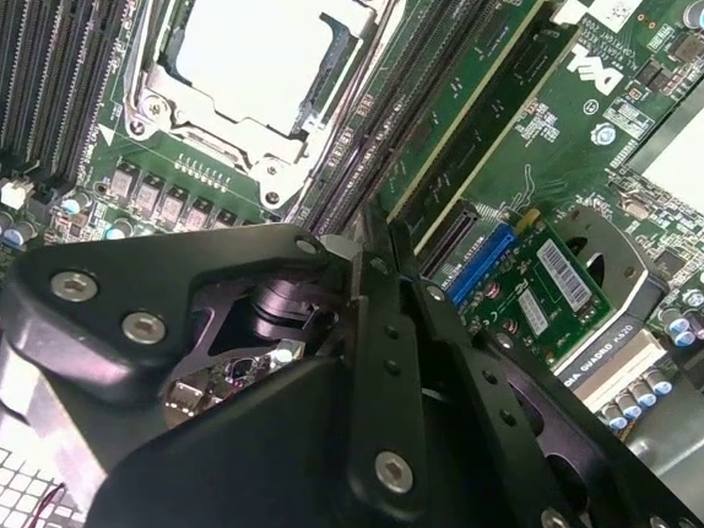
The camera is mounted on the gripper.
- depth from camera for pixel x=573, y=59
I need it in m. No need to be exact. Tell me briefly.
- Pixel x=573, y=59 appears at a camera distance of 0.16 meters.
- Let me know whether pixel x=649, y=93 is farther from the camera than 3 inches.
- Yes.
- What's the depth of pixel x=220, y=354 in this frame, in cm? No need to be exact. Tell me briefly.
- In camera coordinates, pixel x=220, y=354 has a depth of 10 centimeters.
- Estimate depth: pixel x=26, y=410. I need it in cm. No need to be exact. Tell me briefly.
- The depth of pixel x=26, y=410 is 7 centimeters.
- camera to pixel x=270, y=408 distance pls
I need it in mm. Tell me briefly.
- The estimated depth of pixel x=270, y=408 from the camera is 74 millimeters.
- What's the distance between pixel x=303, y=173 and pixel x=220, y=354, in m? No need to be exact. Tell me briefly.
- Pixel x=303, y=173 and pixel x=220, y=354 sit about 0.10 meters from each other.
